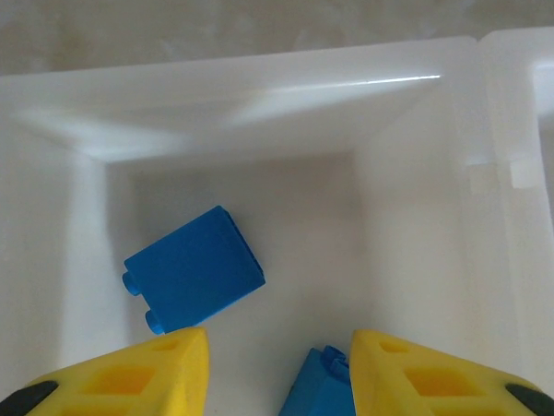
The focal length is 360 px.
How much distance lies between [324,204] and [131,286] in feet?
0.282

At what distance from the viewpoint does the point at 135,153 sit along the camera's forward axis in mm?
122

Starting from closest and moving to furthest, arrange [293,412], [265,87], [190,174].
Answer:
[265,87] < [293,412] < [190,174]

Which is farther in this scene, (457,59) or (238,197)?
(238,197)

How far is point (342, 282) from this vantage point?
0.527ft

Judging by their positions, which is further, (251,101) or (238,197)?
(238,197)

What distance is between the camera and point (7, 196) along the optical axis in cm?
7.9

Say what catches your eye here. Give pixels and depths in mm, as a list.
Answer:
- blue lego (315,396): 128 mm

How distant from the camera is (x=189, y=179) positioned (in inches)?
6.29

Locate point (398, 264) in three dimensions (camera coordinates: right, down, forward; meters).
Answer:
(0.048, 0.022, 0.141)

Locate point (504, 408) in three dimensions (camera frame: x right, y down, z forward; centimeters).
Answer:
(3.6, 3.2, 5.7)

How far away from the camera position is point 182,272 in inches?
4.84

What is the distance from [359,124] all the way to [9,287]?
10.1cm

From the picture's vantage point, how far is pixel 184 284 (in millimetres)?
123

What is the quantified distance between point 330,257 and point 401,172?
0.056 metres

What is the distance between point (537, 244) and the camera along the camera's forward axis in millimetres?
85

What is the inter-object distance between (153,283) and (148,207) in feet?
0.152

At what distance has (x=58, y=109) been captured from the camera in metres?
0.080
